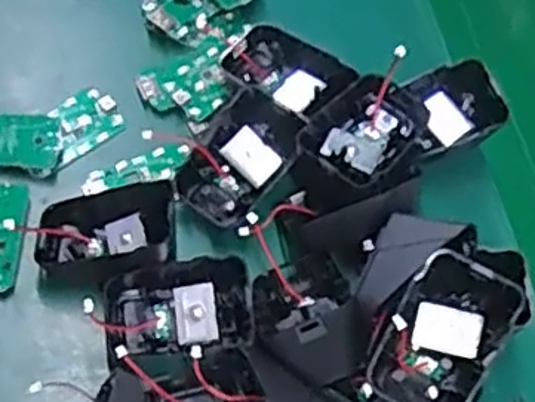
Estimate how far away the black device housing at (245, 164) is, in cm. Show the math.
Edge pixels: (281, 109), (195, 213)
True size ≈ 6.9 cm
Apparent size = sqrt((281 - 195)^2 + (213 - 109)^2) = 135 px
Focal length ≈ 830 px
Distance = focal length * true size / apparent size = 830 * 6.9 / 135 = 42.4 cm
